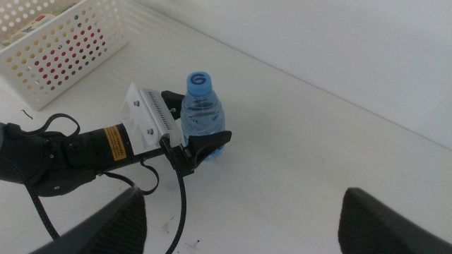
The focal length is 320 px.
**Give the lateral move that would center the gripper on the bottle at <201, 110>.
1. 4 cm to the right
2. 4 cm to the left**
2.

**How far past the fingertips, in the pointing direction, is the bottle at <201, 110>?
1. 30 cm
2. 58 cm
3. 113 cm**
1.

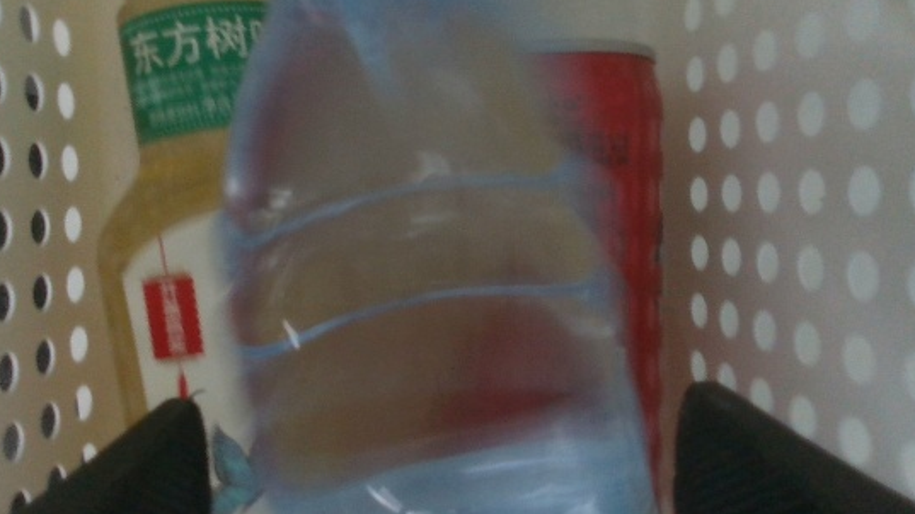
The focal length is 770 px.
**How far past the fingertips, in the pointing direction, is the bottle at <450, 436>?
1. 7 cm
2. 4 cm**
2.

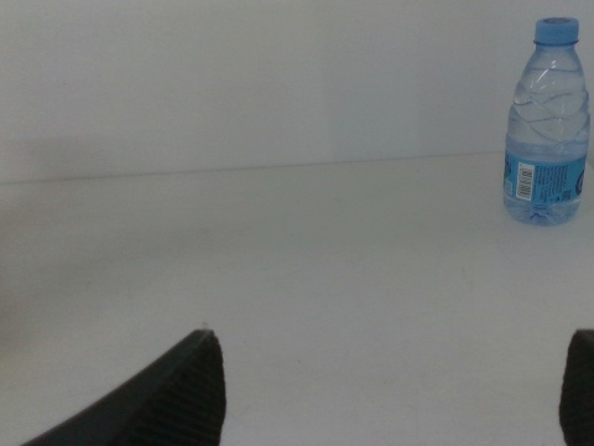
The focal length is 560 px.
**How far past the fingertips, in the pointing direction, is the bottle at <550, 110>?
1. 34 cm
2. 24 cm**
1.

